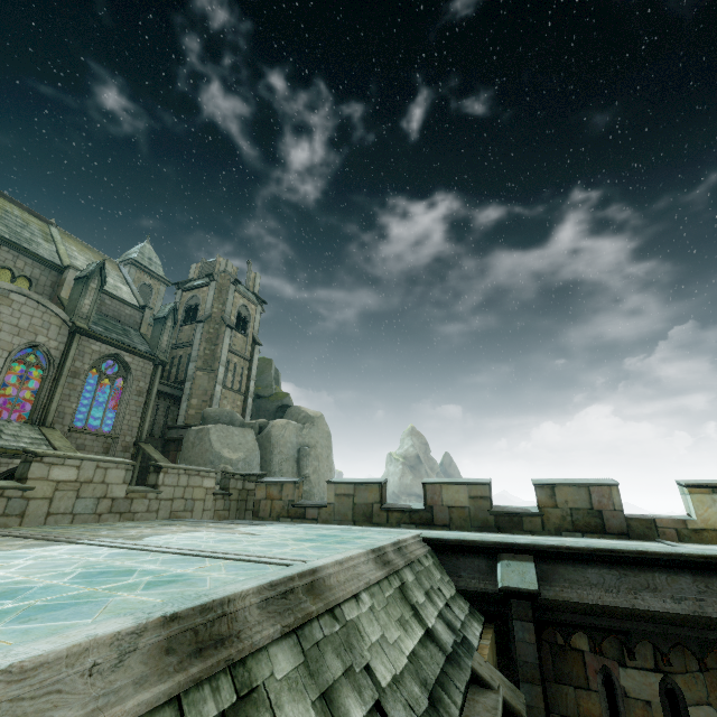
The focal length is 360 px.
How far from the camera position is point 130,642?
2.17 metres

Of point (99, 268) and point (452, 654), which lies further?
point (99, 268)

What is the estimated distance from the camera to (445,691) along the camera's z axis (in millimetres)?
4480

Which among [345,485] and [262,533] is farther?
[345,485]

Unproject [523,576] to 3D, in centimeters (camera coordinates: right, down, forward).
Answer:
(341, 450, 740)

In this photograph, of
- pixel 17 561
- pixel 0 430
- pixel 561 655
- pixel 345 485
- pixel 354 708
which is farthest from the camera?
pixel 0 430

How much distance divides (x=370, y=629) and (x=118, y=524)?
8.52 m

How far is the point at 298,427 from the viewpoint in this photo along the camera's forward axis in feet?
105

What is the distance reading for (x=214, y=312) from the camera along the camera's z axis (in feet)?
106

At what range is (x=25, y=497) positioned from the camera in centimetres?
861

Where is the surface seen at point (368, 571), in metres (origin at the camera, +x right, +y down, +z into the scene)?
(0.14, 3.10, 5.21)

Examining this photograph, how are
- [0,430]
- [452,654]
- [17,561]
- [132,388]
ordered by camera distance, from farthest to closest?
[132,388] > [0,430] > [452,654] > [17,561]

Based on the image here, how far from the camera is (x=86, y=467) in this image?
9.93 meters

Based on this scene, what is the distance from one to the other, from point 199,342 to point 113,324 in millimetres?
6159

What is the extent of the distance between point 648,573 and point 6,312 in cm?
2856

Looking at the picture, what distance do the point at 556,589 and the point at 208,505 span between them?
11676 mm

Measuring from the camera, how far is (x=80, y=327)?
22.1 meters

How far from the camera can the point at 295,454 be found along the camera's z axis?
30.5 metres

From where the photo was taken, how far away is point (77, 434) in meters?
22.3

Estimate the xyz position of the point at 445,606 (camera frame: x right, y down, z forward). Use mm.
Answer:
(1632, 4664, 6738)

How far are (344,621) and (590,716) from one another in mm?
6573

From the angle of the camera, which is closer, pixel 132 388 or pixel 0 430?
pixel 0 430

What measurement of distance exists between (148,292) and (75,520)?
39828mm
